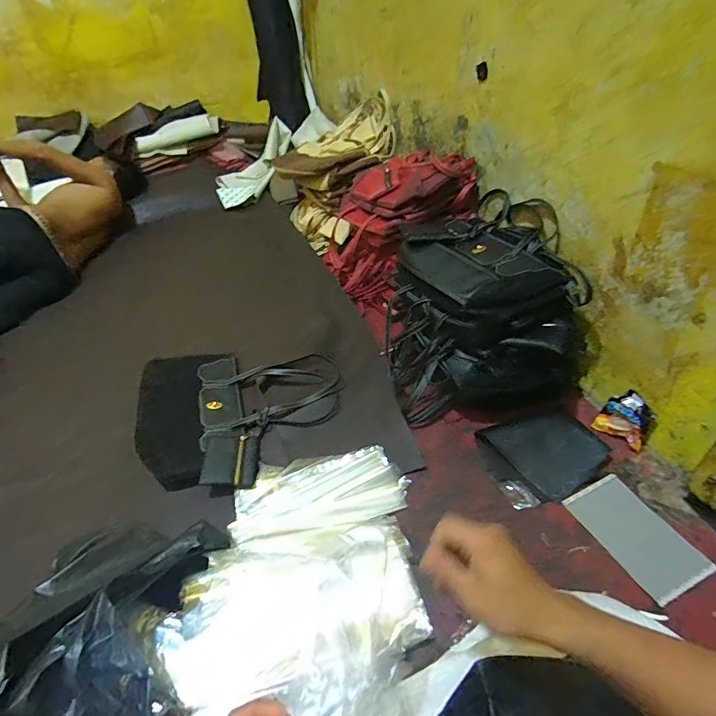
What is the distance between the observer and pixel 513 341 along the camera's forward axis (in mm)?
884

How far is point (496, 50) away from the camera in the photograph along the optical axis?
1.045 meters

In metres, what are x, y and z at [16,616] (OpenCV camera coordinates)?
(-0.482, 0.365, 0.610)

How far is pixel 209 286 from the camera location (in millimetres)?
1646

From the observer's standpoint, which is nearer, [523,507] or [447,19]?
[523,507]

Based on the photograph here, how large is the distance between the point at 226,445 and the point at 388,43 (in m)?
1.492

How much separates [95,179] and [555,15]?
1.914 m

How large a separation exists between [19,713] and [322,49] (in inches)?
107.11

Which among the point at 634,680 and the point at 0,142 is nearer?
the point at 634,680

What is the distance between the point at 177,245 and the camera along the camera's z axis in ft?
6.395

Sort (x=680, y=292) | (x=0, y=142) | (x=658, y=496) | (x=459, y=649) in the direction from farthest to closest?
(x=0, y=142)
(x=658, y=496)
(x=680, y=292)
(x=459, y=649)

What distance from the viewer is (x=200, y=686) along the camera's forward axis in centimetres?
62.7

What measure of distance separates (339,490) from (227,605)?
0.934ft

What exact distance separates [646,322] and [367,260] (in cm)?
82.0

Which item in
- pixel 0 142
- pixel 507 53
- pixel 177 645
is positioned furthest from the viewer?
pixel 0 142

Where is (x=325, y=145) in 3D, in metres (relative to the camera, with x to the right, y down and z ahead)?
(-0.132, -0.866, 1.758)

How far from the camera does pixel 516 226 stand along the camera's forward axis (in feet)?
3.646

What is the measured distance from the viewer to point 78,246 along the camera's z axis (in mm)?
1742

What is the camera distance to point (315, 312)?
1.458 m

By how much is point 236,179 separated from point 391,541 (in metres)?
2.111

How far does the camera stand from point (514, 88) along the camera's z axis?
104.0cm

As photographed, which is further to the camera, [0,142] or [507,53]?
[0,142]

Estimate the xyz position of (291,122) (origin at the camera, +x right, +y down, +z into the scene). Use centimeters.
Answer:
(-40.0, -142.2, 260.4)
